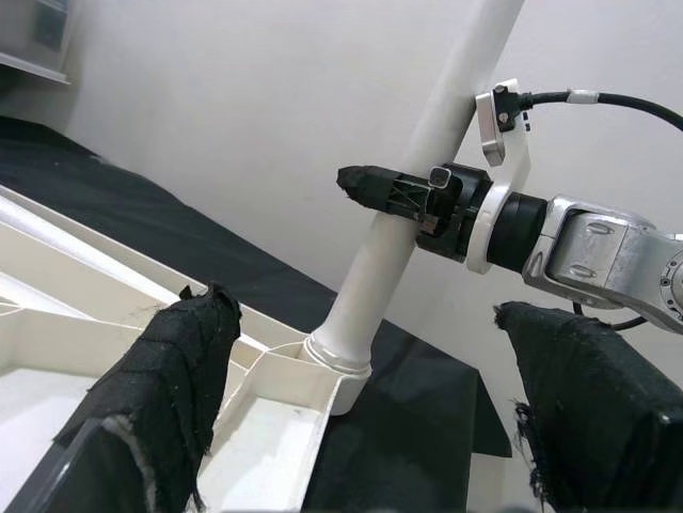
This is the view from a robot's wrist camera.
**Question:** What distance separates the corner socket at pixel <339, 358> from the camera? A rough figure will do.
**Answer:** 33 cm

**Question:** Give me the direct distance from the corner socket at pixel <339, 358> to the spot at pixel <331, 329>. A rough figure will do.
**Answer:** 2 cm

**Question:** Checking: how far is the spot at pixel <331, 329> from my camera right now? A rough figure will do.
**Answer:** 34 cm

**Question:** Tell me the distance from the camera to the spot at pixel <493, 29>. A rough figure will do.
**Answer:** 30 cm

